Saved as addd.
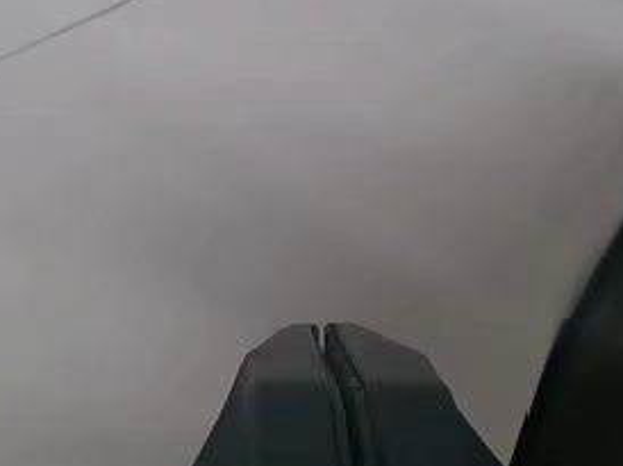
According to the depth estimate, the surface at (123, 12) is 23 centimetres from the camera.
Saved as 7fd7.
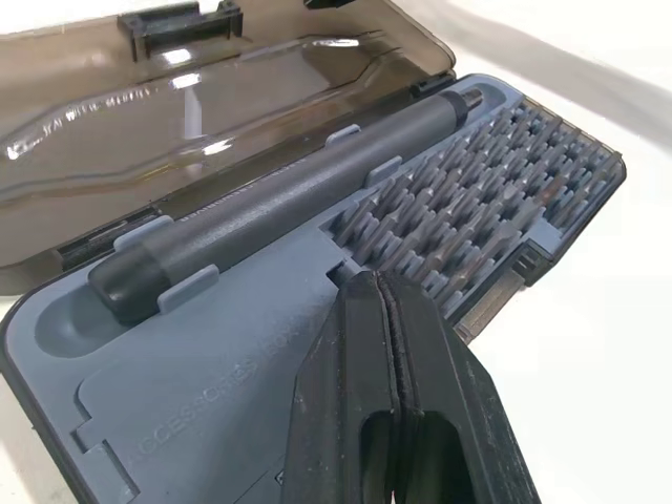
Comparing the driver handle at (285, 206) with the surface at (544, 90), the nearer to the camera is the driver handle at (285, 206).
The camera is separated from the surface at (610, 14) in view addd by 25 centimetres.
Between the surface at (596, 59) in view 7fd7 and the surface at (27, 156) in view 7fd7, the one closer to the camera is the surface at (27, 156) in view 7fd7.
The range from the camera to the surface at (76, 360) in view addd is 15 centimetres.
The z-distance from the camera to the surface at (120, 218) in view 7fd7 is 13 centimetres.
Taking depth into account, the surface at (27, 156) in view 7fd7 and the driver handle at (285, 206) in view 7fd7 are 8 centimetres apart.
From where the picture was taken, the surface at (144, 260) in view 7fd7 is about 11 centimetres away.
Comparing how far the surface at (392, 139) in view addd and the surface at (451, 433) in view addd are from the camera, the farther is the surface at (392, 139) in view addd.
